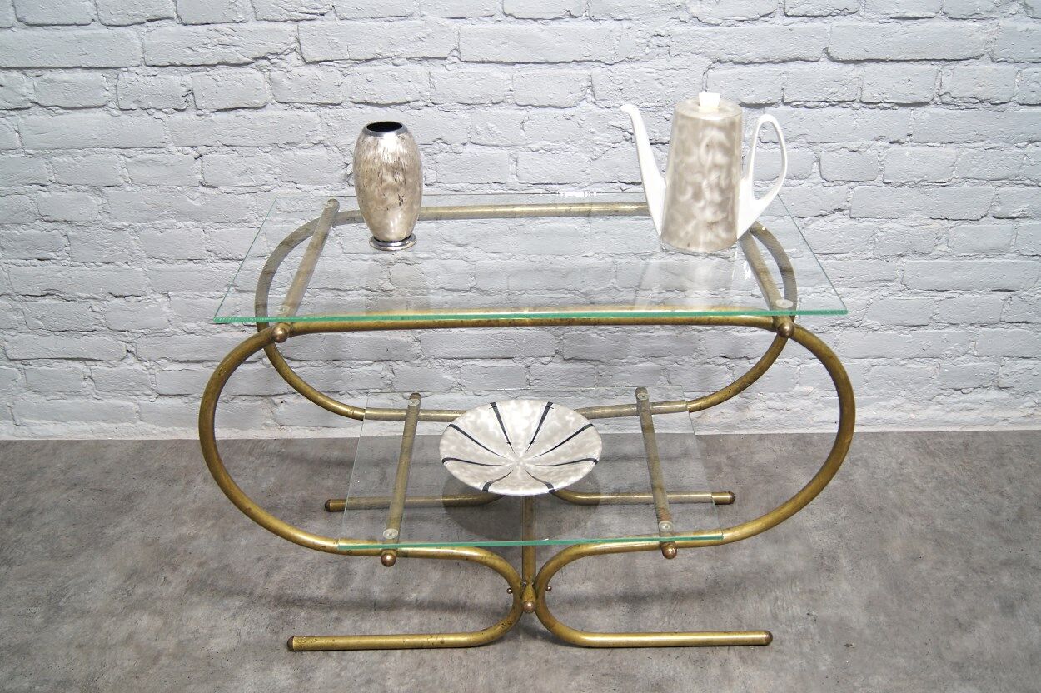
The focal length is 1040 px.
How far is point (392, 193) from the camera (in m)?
1.469
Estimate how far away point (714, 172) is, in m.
1.450
